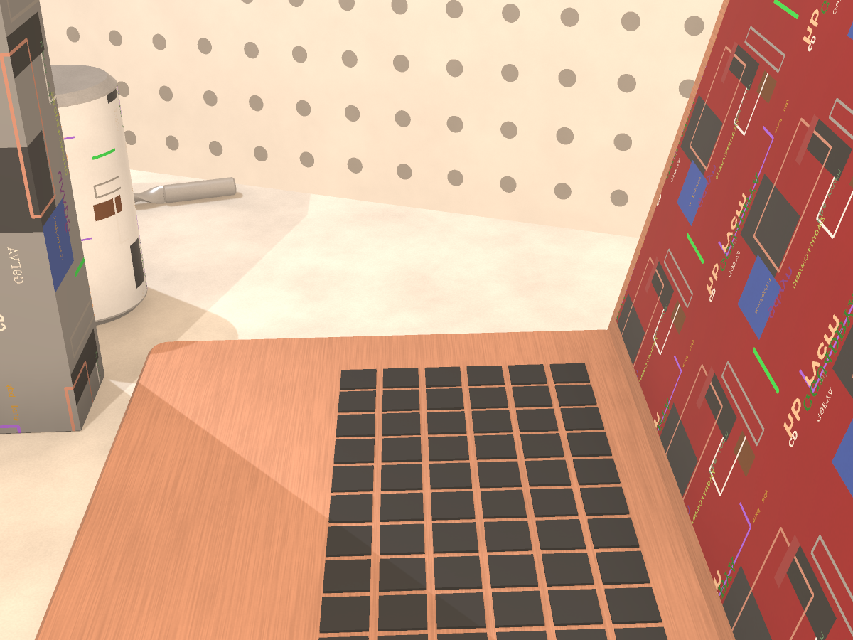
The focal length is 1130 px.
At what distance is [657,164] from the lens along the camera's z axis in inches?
36.67

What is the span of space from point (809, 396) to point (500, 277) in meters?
0.31

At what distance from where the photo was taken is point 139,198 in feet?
2.38

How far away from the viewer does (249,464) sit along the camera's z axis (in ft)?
1.48

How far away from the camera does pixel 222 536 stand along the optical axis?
0.41m

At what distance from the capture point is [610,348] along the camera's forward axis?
1.733 feet

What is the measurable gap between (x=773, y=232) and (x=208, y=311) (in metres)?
0.32

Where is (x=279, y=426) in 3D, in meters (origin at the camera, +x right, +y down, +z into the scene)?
(-0.062, 0.045, 0.474)

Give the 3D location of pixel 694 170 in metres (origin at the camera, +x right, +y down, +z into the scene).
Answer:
(0.111, -0.062, 0.468)

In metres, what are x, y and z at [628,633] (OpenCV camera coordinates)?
(0.064, 0.100, 0.361)

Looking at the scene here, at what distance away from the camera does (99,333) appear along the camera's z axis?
0.58 m

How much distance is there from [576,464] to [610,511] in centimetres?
3.2

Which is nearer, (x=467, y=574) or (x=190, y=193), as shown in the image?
(x=467, y=574)

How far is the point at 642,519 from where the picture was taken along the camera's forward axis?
41.4cm

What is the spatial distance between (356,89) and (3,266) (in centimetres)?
58.9

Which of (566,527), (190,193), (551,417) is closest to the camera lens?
(566,527)

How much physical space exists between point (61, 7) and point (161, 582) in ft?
2.76

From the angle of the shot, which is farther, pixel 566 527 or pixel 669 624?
pixel 566 527

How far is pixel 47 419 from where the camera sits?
19.36 inches

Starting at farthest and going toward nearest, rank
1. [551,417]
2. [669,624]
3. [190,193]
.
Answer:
1. [190,193]
2. [551,417]
3. [669,624]

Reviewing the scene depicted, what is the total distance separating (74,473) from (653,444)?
0.24 meters

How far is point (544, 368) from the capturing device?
0.51m
